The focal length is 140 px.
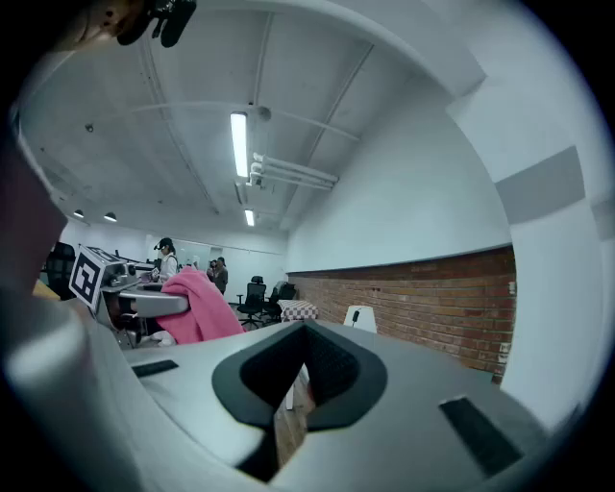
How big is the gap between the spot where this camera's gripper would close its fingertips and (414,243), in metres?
1.05

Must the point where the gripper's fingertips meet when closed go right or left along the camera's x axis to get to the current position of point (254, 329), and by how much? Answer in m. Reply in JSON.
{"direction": "left", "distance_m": 1.134}

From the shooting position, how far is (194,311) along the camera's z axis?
15.8 centimetres

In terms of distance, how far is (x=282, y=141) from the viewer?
1.95 metres

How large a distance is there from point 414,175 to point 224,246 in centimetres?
531.7

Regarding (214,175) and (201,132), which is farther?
(214,175)

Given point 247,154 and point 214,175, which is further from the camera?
point 214,175

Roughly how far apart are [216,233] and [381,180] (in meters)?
5.21

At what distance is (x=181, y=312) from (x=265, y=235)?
16.955ft

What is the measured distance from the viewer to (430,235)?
0.74 meters

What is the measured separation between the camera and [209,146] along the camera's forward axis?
200.6cm

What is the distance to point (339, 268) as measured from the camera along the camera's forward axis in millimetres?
1752

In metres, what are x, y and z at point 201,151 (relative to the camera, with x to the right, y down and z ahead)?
(-1.970, -1.748, 2.085)

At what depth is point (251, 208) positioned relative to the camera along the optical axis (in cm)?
318.0

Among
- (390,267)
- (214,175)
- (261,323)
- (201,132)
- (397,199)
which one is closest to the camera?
(397,199)

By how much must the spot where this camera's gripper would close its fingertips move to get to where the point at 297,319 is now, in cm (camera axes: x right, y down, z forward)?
(-13.9, 121.4, 215.5)

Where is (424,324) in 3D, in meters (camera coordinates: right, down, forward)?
(0.824, 0.560, 0.764)

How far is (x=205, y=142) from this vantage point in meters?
1.91

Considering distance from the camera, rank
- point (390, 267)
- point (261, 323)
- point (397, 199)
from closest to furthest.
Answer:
1. point (397, 199)
2. point (390, 267)
3. point (261, 323)

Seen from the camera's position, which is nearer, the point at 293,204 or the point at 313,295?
the point at 313,295

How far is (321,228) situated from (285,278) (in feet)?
10.33

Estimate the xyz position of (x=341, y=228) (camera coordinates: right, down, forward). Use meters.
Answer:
(0.460, -0.206, 1.832)

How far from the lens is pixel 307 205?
339.5 centimetres

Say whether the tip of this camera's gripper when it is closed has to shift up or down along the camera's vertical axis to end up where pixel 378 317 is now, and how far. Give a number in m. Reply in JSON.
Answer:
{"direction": "down", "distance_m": 0.636}

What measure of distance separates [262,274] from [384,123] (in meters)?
4.96

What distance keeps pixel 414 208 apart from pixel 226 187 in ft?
12.76

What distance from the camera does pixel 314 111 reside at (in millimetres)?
1407
